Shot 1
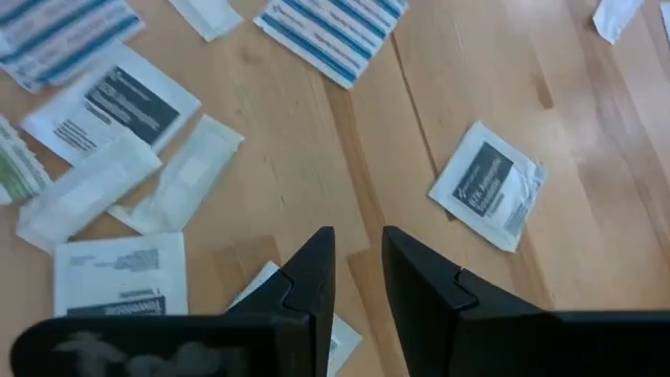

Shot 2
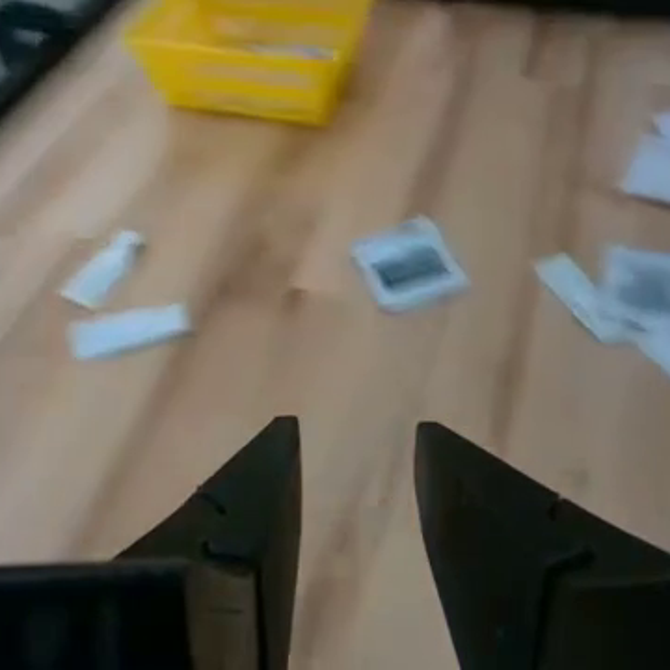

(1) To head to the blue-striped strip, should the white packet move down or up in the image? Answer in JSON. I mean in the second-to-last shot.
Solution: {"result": "up"}
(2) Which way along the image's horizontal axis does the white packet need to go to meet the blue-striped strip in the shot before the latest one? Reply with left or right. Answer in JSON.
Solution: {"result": "left"}
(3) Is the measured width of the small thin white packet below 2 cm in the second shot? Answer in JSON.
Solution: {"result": false}
